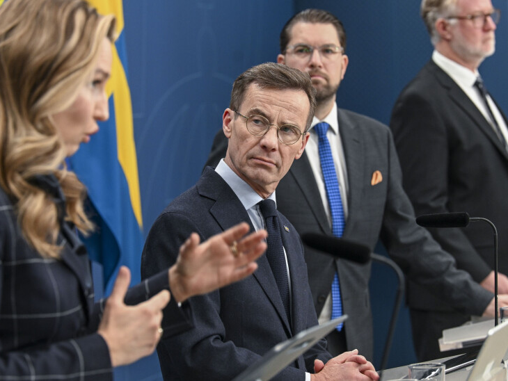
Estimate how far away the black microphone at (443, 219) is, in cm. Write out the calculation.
Edge pixels: (416, 221), (470, 219)
Physical size across the line of sight ~ 8.7 cm
Apparent size = sqrt((470 - 416)**2 + (221 - 219)**2) = 54 px
Focal length ~ 1690 px
Depth = focal length * physical size / apparent size = 1690 * 8.7 / 54 = 272.3 cm
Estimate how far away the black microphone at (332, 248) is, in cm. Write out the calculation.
Edge pixels: (301, 237), (371, 256)
Physical size across the line of sight ~ 10.0 cm
Apparent size = sqrt((371 - 301)**2 + (256 - 237)**2) = 73 px
Depth = focal length * physical size / apparent size = 1690 * 10.0 / 73 = 231.5 cm
